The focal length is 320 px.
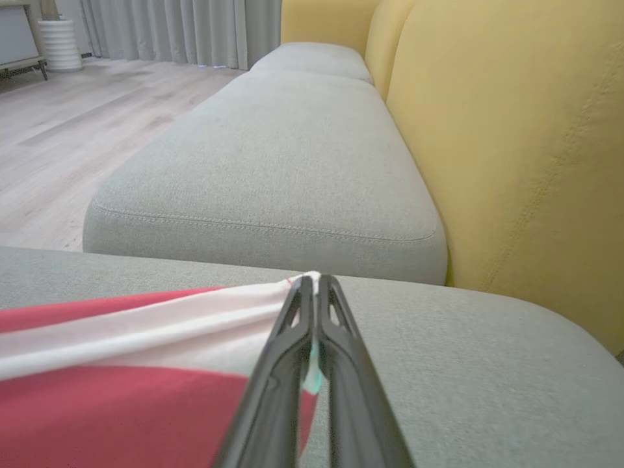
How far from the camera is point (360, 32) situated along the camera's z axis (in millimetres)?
2278

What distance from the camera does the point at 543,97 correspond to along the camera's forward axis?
1.173 feet

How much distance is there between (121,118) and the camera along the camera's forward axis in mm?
1796

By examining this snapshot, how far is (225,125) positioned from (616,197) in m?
0.633

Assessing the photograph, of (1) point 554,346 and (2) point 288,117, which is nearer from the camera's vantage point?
(1) point 554,346

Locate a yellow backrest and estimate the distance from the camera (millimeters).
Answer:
(545, 130), 351 millimeters

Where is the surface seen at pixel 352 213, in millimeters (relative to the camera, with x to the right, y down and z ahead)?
(59, -29, 469)

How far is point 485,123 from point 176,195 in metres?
0.456

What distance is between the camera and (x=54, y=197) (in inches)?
43.47

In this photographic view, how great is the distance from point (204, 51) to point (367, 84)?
2.560 m

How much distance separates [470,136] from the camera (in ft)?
1.655

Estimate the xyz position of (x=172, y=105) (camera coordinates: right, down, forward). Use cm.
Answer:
(-87.4, -80.2, 206.1)

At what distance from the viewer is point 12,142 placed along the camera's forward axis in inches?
57.11

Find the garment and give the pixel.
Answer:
[58,403]

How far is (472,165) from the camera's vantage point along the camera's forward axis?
0.483 metres

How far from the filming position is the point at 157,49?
10.444ft

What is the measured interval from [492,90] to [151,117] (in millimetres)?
1852

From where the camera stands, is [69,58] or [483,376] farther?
[69,58]

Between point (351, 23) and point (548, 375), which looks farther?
point (351, 23)
